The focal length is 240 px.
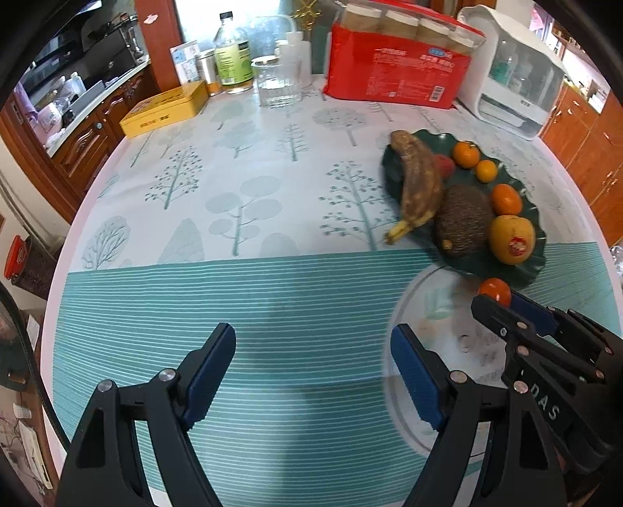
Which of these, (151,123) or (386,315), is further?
(151,123)

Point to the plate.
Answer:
[522, 269]

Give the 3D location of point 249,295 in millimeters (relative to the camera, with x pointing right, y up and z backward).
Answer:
(-52, -26, -198)

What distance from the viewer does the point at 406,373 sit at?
0.092 meters

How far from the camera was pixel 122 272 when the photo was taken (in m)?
0.208

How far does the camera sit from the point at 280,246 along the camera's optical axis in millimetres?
219

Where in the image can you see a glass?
(277, 84)

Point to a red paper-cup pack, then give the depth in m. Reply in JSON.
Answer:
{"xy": [393, 74], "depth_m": 0.302}

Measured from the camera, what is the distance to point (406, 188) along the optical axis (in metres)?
0.191

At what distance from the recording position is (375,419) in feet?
0.493

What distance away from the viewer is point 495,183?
0.253m

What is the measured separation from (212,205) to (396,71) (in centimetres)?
37.6

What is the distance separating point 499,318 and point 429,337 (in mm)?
75

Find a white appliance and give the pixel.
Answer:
(514, 74)

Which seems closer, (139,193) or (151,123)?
(139,193)

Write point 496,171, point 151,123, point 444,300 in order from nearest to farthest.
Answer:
1. point 444,300
2. point 496,171
3. point 151,123

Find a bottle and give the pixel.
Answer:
(232,59)

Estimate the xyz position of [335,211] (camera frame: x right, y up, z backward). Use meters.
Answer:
(0.026, 0.053, -0.237)

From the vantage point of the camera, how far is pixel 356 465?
132 mm

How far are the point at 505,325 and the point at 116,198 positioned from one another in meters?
0.460

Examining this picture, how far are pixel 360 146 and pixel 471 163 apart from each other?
0.525ft

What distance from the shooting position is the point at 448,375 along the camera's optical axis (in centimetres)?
7.1

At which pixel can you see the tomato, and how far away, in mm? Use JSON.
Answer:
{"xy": [493, 291], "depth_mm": 129}
